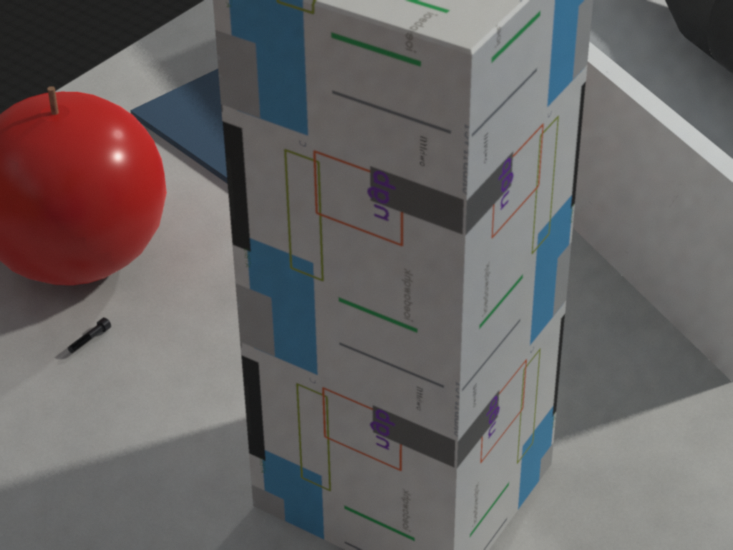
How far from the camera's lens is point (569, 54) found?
42.3 centimetres

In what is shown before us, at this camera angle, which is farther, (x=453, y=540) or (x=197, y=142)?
(x=197, y=142)

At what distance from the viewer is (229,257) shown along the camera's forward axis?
61.9 centimetres

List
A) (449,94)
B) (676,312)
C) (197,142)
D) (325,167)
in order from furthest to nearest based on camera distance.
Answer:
1. (197,142)
2. (676,312)
3. (325,167)
4. (449,94)

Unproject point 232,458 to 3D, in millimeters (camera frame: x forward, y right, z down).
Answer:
(539, -44, 60)

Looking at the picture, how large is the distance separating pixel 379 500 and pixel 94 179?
0.530ft

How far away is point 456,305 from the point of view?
1.373 feet

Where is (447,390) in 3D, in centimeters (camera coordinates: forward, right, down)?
(43.9, 2.1, 3.1)

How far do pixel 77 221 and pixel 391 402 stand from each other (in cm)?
16.3

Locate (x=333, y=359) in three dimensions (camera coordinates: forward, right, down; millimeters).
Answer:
(458, -9, 23)

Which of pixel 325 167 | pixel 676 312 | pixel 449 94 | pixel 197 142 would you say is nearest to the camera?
pixel 449 94

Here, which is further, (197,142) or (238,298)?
(197,142)

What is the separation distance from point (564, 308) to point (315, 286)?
0.284 ft

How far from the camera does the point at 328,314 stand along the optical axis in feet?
1.471

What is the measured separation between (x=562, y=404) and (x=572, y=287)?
62 millimetres

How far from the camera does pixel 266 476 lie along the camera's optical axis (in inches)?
20.02

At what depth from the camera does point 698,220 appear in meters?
0.552

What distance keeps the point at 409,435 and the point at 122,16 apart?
5.640 ft

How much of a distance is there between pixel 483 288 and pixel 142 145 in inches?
7.82

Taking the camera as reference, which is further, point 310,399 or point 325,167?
point 310,399

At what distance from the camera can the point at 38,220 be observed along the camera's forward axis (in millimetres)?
565

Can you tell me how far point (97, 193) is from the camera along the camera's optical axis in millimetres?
567

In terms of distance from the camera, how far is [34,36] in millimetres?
2070
